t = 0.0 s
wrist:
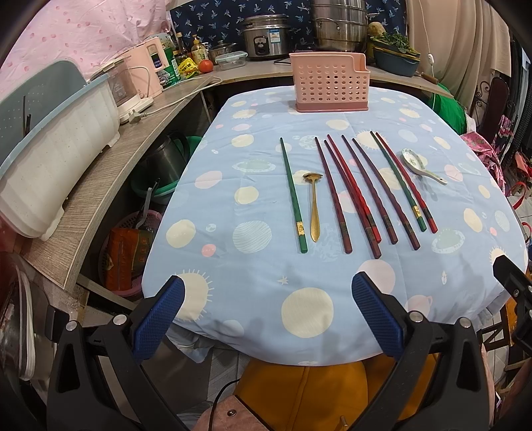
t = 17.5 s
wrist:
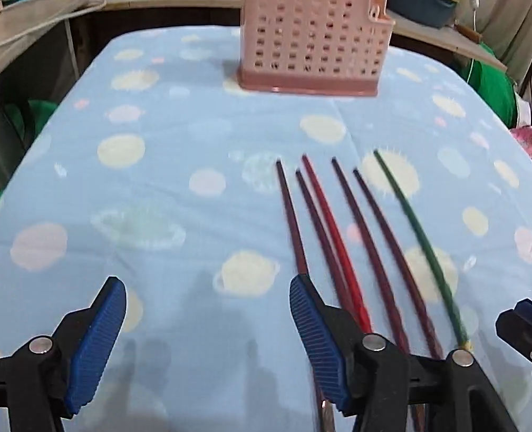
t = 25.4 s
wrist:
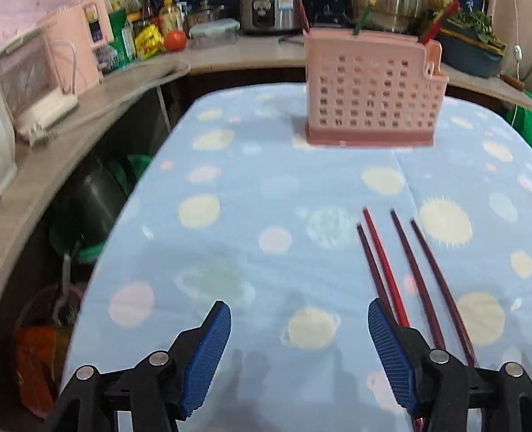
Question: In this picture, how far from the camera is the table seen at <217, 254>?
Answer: about 0.242 m

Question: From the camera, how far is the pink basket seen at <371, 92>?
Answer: about 0.287 m

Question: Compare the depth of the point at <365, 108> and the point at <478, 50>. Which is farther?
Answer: the point at <478, 50>

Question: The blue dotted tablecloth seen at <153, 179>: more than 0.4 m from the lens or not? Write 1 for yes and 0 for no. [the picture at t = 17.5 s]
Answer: 0

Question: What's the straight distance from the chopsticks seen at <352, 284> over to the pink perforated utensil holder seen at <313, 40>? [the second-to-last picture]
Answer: about 0.263 m

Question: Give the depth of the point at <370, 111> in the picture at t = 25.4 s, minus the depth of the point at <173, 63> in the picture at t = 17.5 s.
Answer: -0.089 m

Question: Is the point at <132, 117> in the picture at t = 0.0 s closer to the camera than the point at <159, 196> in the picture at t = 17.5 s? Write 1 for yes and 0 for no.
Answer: 0

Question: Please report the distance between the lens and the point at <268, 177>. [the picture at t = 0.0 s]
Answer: about 0.312 m

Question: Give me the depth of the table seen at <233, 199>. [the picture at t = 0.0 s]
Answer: about 0.295 m

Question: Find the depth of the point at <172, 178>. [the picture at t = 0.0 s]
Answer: about 0.640 m

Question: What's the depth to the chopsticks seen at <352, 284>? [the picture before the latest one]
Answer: about 0.216 m

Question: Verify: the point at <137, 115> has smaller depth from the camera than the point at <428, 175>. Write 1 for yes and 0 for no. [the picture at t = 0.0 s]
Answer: 0

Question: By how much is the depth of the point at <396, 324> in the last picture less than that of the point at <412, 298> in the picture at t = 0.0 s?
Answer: 0.080 m

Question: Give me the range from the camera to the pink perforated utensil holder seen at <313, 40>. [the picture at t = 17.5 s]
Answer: about 0.323 m

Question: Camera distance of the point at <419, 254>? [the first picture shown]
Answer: about 0.196 m

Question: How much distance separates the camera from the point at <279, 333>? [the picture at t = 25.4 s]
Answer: about 0.187 m

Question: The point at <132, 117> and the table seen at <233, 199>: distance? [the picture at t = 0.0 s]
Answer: about 0.405 m

